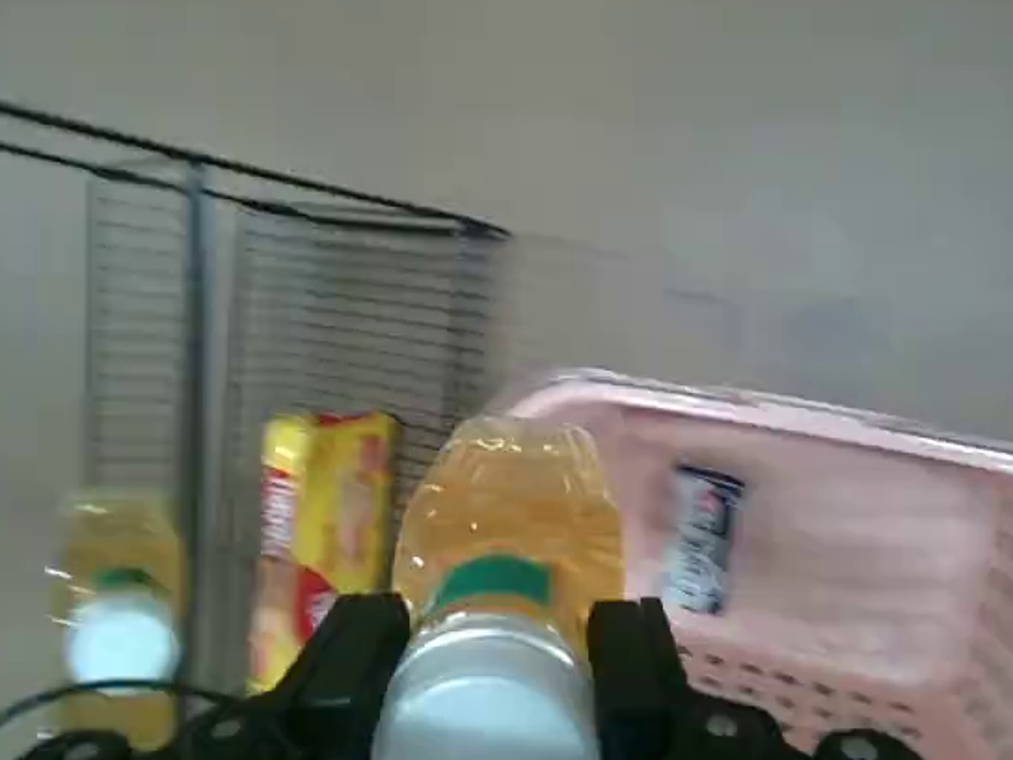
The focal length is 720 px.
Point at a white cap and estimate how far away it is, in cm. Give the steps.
Position in the image: (483, 755)
Opposite edges: (378, 727), (593, 727)
Span in the image = 593 - 378 = 215 px
Physical span: about 3.3 cm
Depth = focal length * physical span / span in the image = 720 * 3.3 / 215 = 11.1 cm
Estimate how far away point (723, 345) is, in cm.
46.3
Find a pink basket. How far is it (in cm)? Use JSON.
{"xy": [935, 593], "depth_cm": 43.0}
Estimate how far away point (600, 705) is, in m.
0.111
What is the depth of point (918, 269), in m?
0.423
